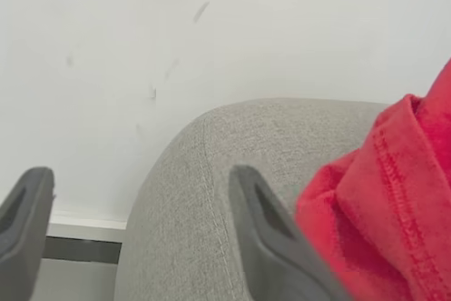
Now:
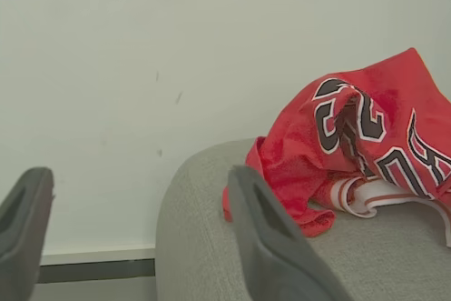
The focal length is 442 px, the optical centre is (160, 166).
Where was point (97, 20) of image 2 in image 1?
out of view
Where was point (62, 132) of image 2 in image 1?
[0, 29]
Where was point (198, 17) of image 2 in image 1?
out of view
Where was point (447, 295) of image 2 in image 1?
out of view
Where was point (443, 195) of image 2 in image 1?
out of view
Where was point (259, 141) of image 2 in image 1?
[412, 103]
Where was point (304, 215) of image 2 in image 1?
out of view
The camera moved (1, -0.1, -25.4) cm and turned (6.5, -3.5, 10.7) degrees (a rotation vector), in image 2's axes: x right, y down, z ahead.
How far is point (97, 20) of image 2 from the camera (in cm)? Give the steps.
Match in image 1: out of view, so can't triangulate
Estimated depth ~ 62.9 cm
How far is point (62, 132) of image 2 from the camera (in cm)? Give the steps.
Match in image 1: (0, 29)
Lens distortion: small
With the camera's turn undone = (0, 29) rotated by (-6.5, 3.5, -10.7) degrees = (16, 112)
Shift in x = 16 - 62 = -46 px
Pixels from centre = 16 - 160 = -144 px
Depth = (focal length * move right - pixels from centre * move ahead) / shift = (442 * 1 - (-144) * (-25.4)) / (-46) = (442 - 3657.6) / (-46) = -3215.6 / (-46) = 69.9 cm
